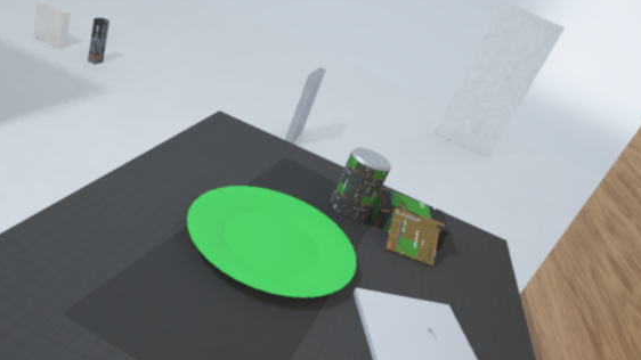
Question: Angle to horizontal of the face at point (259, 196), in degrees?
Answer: 13

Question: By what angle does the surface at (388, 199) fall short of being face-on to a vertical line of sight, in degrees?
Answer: 0

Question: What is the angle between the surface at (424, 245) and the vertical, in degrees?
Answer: 57

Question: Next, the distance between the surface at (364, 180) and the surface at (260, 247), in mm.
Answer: 229

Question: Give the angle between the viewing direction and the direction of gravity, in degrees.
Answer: 65

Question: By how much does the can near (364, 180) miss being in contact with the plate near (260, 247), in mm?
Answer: 58

